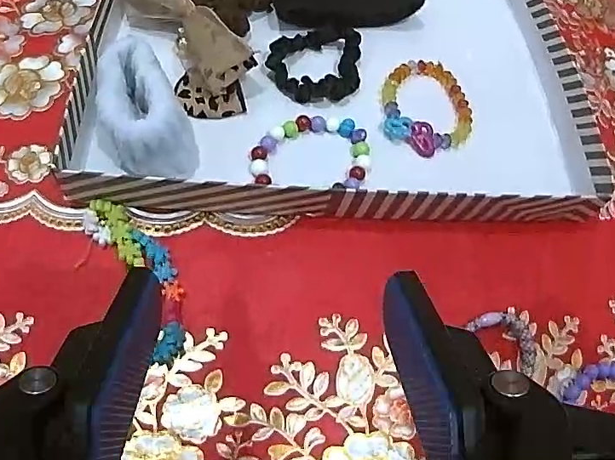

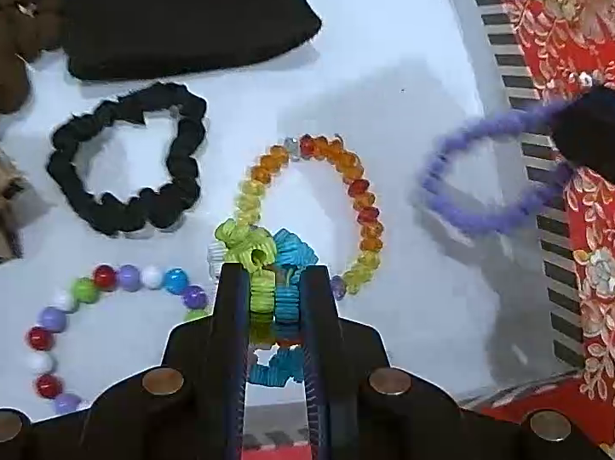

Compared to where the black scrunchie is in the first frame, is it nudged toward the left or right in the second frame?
left

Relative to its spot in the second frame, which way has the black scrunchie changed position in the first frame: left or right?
right

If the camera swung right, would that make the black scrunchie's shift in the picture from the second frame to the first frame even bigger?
no

